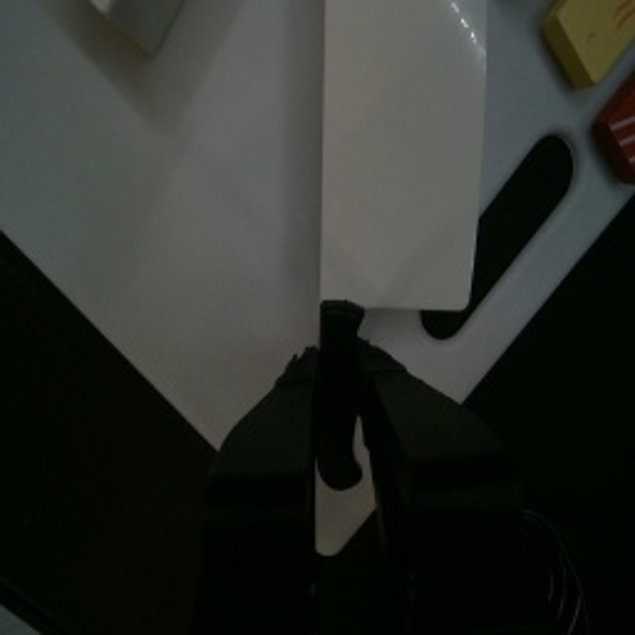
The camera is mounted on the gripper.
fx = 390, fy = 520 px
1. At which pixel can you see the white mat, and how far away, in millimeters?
x=174, y=224, 165 mm
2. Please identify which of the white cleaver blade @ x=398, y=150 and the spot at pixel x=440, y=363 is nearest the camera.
the white cleaver blade @ x=398, y=150
